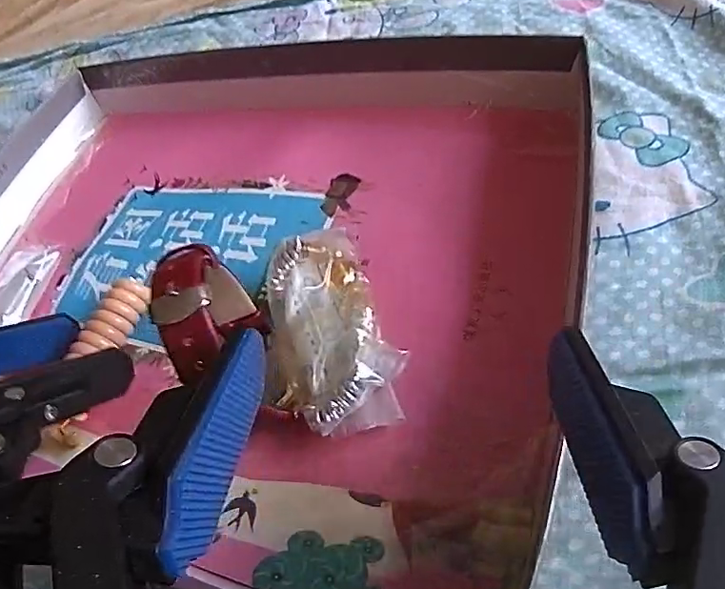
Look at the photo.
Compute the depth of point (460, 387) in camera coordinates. 180 millimetres
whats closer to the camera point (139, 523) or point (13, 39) point (139, 523)
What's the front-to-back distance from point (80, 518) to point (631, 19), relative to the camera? 196 millimetres
